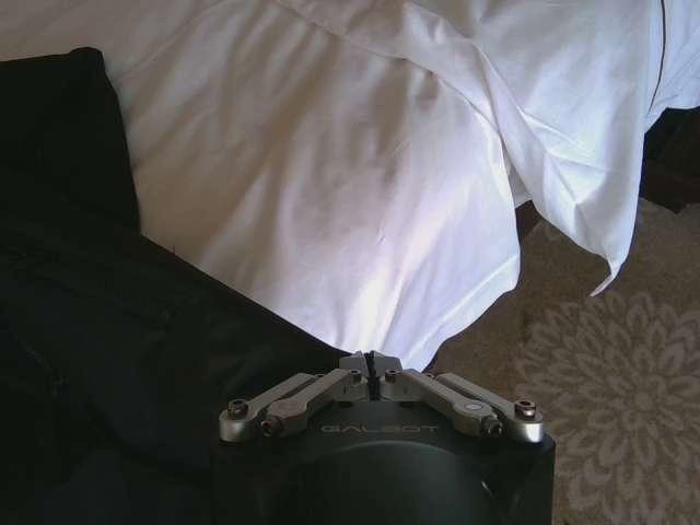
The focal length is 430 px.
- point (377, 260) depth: 32.5 centimetres.
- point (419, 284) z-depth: 34.8 centimetres.
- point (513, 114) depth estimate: 39.0 centimetres.
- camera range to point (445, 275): 36.4 centimetres.
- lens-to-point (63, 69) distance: 43.5 centimetres.
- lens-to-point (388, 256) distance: 33.1 centimetres.
